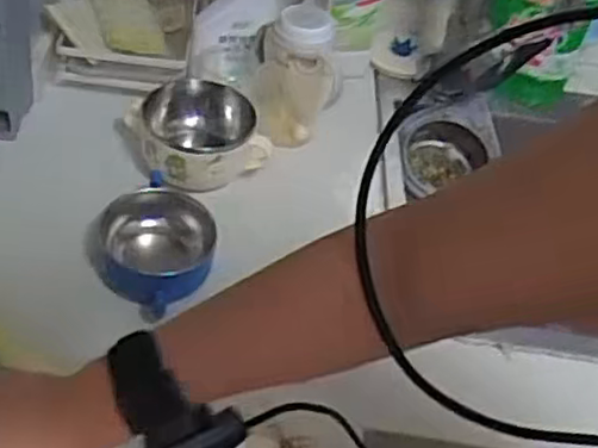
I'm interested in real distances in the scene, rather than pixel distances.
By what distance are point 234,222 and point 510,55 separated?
388mm

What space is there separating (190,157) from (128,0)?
0.337 metres

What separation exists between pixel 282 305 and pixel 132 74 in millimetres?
530

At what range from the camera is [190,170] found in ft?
2.615

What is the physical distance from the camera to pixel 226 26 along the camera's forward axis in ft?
3.007

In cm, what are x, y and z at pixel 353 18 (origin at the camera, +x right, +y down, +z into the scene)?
(6.6, -25.7, 97.7)

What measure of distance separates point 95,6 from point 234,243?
0.345 m

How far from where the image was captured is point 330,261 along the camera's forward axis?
0.448 metres

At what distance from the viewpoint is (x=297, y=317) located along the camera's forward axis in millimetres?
457

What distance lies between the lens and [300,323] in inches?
18.00

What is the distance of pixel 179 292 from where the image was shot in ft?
2.336

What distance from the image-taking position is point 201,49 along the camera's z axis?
36.29 inches

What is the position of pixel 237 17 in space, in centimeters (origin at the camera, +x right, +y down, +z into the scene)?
(-7.3, -24.5, 91.1)

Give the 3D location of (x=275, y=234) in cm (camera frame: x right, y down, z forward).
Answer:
(-3.2, 1.0, 99.9)

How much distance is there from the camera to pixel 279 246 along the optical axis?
1007mm

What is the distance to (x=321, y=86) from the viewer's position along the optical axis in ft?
2.863
